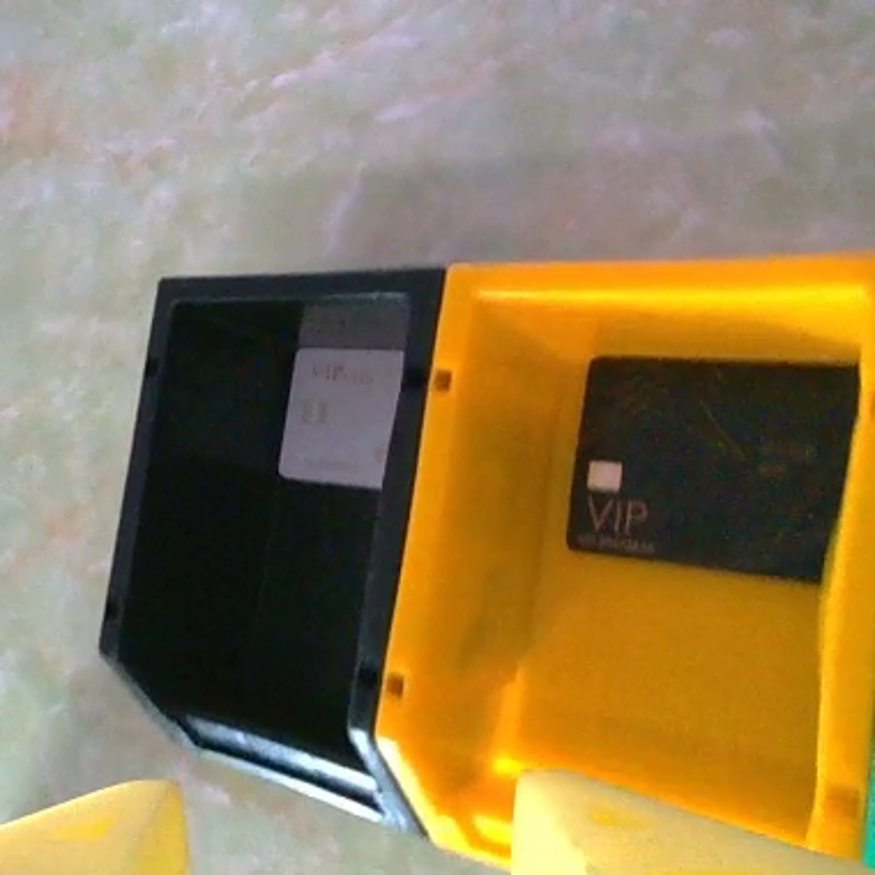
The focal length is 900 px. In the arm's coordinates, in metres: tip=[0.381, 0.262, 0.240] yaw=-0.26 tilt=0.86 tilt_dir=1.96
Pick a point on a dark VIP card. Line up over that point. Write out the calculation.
Dark VIP card: pixel (712, 463)
Going straight down, the gripper lands at: (766, 705)
Gap right in the image ≈ -0.007 m
Gap up in the image ≈ 0.074 m
Image right, in the arm's axes = (cos(yaw), sin(yaw)) = (cos(-0.26), sin(-0.26)) = (0.966, -0.257)
Image up, in the arm's axes = (-sin(yaw), cos(yaw)) = (0.257, 0.966)
Move = gap right × image right + gap up × image up = -0.007 × (0.966, -0.257) + 0.074 × (0.257, 0.966) = (0.012, 0.073) m
Target = tip + move = (0.381, 0.262) + (0.012, 0.073) = (0.393, 0.335) m
Distance to move = √(0.012² + 0.073²) = 0.074 m
Lined up before moving (within 0.02 m)? 0.074 ≥ 0.02, so no
